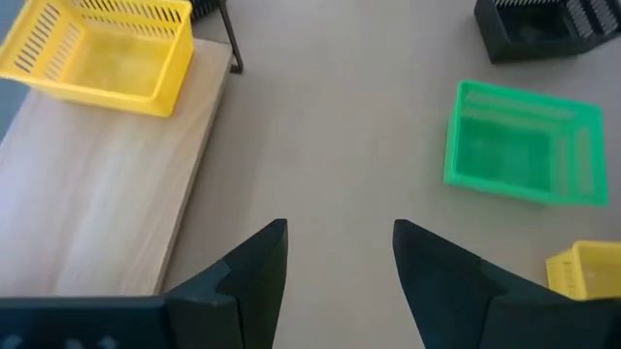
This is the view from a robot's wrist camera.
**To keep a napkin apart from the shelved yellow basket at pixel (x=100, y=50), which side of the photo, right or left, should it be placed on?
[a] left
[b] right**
[b]

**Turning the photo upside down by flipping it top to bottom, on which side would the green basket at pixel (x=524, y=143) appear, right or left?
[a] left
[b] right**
[b]

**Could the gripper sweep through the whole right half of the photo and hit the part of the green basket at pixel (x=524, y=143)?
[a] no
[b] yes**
[b]

